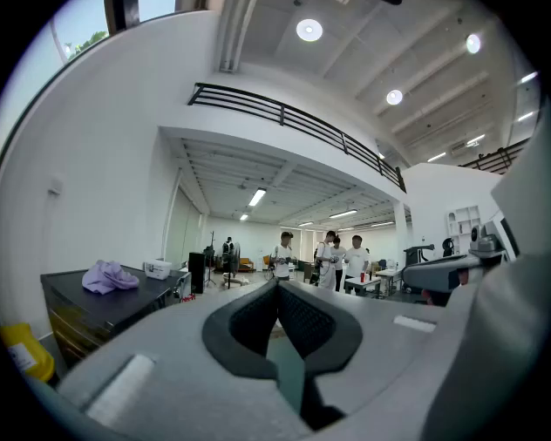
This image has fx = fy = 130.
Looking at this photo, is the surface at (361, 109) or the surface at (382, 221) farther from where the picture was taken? The surface at (382, 221).
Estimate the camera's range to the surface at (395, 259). 4.84 metres.
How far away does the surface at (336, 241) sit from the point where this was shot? 3.07 metres.
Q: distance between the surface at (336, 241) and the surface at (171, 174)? 3.74 metres.
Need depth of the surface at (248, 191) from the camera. 3.61 metres.
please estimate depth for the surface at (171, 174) 1.84 metres.
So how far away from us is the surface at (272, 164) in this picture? 2.35 metres.
